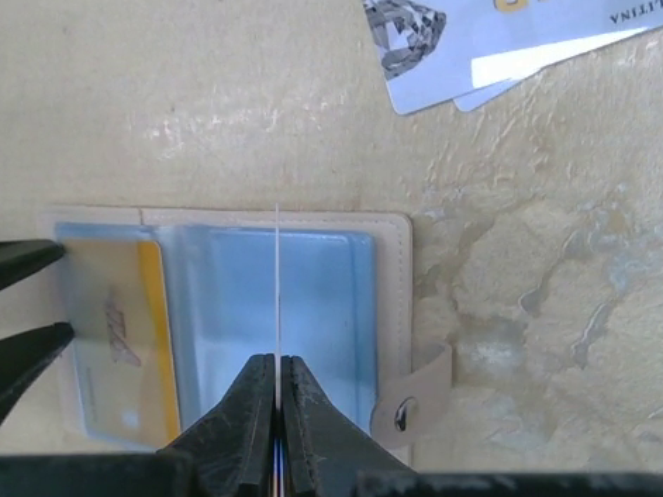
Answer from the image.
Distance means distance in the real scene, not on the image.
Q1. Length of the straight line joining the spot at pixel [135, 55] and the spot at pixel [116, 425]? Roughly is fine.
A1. ~16 cm

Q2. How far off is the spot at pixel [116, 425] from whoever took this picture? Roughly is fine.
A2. ~26 cm

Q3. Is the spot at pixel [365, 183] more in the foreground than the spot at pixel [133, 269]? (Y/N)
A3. Y

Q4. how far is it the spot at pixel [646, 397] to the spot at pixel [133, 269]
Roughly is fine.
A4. ~18 cm

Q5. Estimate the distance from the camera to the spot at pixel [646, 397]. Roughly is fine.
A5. ~19 cm

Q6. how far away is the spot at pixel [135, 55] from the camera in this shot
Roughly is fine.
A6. ~22 cm

